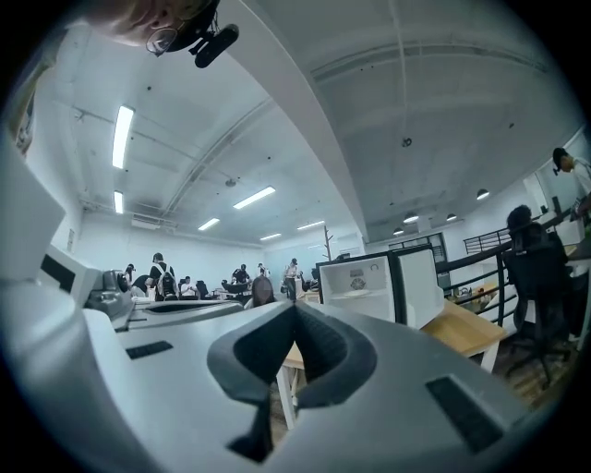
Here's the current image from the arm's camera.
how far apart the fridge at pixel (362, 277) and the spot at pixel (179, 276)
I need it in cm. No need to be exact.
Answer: 594 cm.
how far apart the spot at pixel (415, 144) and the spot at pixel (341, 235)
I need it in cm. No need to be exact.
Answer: 424 cm.
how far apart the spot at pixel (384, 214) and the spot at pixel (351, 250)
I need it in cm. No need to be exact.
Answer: 229 cm.
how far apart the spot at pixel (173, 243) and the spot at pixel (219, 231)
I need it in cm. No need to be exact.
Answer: 196 cm.
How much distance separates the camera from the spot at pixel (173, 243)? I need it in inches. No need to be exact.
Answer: 169 in.
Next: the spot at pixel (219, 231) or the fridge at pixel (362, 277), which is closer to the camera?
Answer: The fridge at pixel (362, 277).
